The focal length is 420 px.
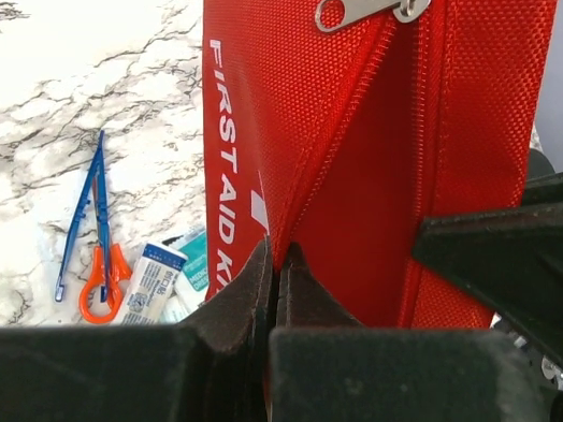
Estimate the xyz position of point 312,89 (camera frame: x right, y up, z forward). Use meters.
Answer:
(0.008, 0.033, 0.111)

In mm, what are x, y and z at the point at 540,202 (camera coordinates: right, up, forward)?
(71, 2, 111)

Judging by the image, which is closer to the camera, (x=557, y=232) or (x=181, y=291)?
(x=557, y=232)

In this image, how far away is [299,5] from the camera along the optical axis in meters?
0.11

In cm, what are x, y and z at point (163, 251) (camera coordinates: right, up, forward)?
(-7.6, -2.6, 27.7)

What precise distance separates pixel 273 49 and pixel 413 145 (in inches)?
1.92

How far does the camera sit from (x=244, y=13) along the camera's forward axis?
0.444 ft

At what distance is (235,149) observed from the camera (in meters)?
0.16

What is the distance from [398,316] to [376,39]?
0.09 m

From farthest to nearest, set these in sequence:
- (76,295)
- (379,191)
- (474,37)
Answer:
1. (76,295)
2. (379,191)
3. (474,37)

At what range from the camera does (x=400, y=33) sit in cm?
10.1

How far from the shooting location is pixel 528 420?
0.03 meters

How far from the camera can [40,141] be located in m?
0.26

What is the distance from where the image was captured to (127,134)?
0.941ft

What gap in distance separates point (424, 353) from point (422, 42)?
8.8cm

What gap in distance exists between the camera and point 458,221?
0.12m

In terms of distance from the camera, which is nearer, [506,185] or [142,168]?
[506,185]

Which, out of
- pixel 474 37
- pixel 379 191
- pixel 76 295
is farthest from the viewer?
pixel 76 295

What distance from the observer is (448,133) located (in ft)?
0.36

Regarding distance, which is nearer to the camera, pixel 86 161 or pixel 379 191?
pixel 379 191

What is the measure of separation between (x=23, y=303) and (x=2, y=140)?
96 millimetres

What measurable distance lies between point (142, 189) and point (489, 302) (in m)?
0.23

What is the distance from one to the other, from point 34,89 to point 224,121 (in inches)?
6.46
